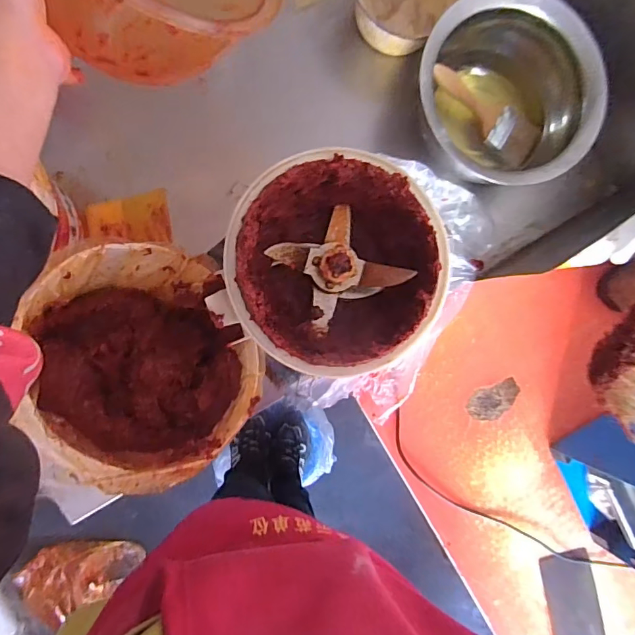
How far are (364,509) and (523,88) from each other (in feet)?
4.494

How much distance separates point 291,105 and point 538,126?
1.264 ft

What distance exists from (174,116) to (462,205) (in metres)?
0.445

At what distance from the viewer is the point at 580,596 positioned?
860 mm

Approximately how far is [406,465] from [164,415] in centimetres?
45.9

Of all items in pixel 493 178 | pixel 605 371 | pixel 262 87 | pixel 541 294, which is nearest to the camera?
pixel 605 371

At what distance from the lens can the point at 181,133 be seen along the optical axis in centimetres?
70.3

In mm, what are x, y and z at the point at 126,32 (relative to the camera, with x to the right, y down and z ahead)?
(-139, -207, 341)

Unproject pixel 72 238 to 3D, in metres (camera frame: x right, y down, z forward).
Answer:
(-0.309, -0.099, 0.587)

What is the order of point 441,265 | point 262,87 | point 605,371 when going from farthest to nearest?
point 262,87 > point 441,265 > point 605,371

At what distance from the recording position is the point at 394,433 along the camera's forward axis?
2.606 ft

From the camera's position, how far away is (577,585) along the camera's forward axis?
2.811 feet

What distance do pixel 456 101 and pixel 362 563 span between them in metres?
0.656

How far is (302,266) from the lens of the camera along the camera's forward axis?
467mm

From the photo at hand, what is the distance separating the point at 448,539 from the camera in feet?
2.684

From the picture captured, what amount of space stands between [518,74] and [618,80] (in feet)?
0.445

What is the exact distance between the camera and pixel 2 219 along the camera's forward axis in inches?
9.01

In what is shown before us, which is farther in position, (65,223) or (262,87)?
(262,87)

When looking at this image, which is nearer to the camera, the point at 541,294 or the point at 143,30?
the point at 143,30

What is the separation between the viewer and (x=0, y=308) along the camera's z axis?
0.793 ft

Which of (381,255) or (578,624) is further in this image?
(578,624)

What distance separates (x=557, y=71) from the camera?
2.141 feet

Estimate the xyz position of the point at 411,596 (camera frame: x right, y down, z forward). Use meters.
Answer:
(0.061, 0.182, 0.301)
